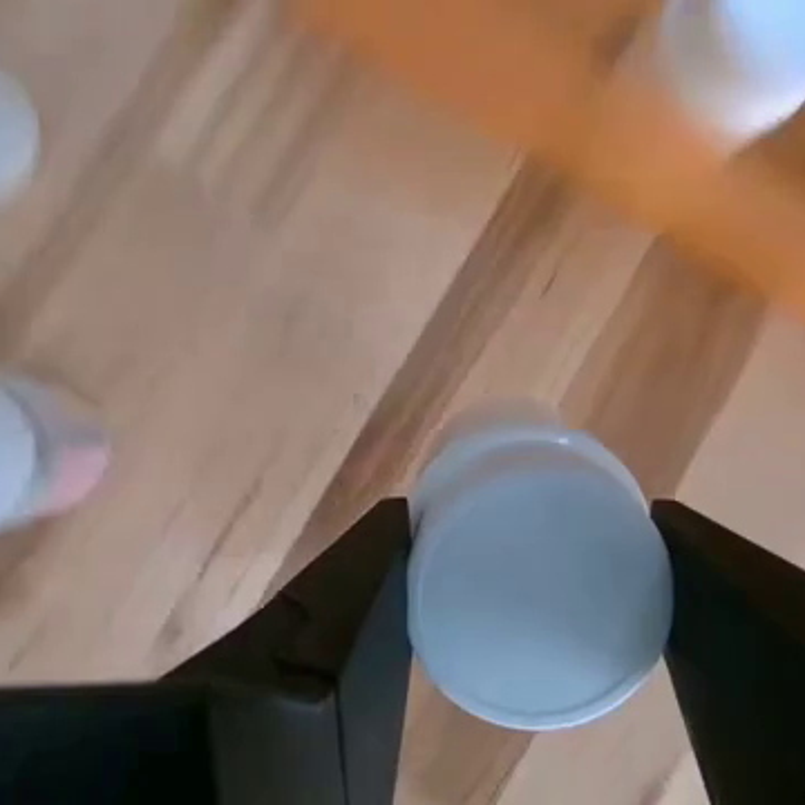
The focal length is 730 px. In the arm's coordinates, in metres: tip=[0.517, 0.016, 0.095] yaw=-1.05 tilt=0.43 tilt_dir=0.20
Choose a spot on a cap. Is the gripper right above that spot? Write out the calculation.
Cap: at (537, 569)
Going straight down, the gripper lands at: (541, 527)
Gap right in the picture ≈ -0.005 m
Gap up in the picture ≈ -0.003 m
Picture right, in the arm's axes = (cos(yaw), sin(yaw)) = (cos(-1.05), sin(-1.05)) = (0.498, -0.867)
Picture up, in the arm's axes = (-sin(yaw), cos(yaw)) = (0.867, 0.498)
Move = gap right × picture right + gap up × picture up = -0.005 × (0.498, -0.867) + (-0.003) × (0.867, 0.498) = (-0.005, 0.003) m
Goal = tip + move = (0.517, 0.016) + (-0.005, 0.003) = (0.512, 0.019) m
Length of the move = √((-0.005)² + 0.003²) = 0.006 m
Lined up (within 0.02 m)? 0.006 < 0.02, so yes
